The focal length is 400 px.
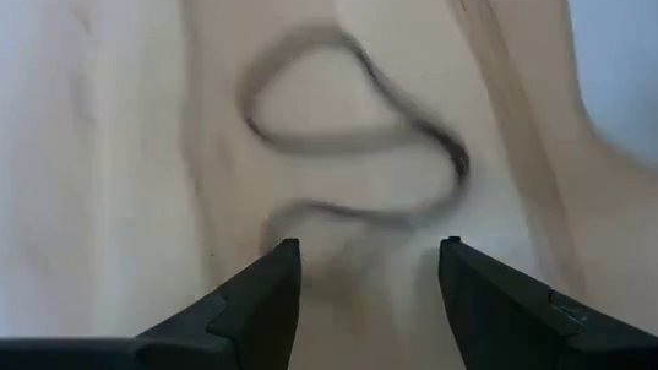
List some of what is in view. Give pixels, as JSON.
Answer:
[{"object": "dark band", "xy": [351, 146]}]

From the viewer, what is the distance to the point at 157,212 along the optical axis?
0.411 feet

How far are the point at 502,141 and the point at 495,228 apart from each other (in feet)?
0.094

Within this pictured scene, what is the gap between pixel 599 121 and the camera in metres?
0.122

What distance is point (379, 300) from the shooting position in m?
0.114

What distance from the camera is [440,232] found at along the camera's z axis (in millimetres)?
119

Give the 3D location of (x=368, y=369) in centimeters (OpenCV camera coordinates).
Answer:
(1.1, 5.1, 10.9)

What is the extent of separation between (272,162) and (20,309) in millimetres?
87

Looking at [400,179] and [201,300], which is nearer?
[201,300]

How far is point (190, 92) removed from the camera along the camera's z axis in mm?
137

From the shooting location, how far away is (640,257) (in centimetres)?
11.3

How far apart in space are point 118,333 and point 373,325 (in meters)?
0.074

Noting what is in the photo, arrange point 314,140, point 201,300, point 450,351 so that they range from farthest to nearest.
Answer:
1. point 314,140
2. point 450,351
3. point 201,300

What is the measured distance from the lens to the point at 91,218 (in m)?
0.126

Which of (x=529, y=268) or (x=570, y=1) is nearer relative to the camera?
(x=529, y=268)

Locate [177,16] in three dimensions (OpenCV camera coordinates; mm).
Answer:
(-56, -62, 147)

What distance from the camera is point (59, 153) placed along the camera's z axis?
133 millimetres

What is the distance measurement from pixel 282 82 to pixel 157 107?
4.4 centimetres
